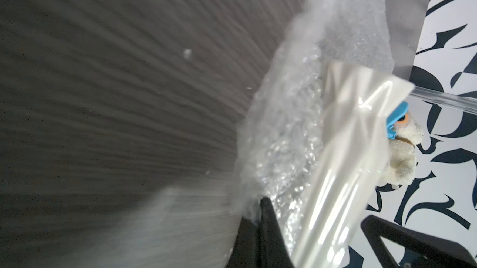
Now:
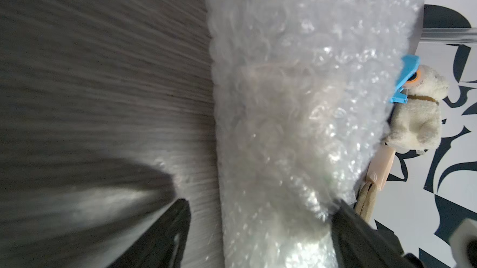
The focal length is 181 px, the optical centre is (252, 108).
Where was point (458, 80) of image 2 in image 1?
[430, 132]
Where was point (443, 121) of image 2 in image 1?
[416, 163]
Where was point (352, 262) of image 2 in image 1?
on the gripper
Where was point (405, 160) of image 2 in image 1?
[381, 193]
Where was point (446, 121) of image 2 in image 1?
[418, 164]
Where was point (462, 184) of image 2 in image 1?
[426, 221]
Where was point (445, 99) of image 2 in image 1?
[418, 145]
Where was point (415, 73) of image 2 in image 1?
[404, 116]
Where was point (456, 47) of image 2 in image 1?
[430, 105]
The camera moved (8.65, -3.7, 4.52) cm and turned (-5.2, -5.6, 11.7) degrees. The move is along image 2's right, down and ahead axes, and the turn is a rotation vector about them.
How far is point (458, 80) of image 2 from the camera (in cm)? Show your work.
Same point in image 1: (430, 132)
Lens distortion: small
With the camera's turn undone = (430, 132) rotated by (5.2, 5.6, -11.7) degrees = (468, 75)
Shift in x = 468 - 458 = 10 px
Pixels from centre = 468 - 252 = 216 px
Depth = (focal length · move right - pixels from centre · move ahead) / shift = (181 · 8.65 - 216 · 4.52) / 10 = (1565.65 - 976.32) / 10 = 589.33 / 10 = 58.9 cm
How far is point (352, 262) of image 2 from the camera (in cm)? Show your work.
Same point in image 1: it moves with the camera, so can't triangulate
Estimated depth ≈ 7.9 cm
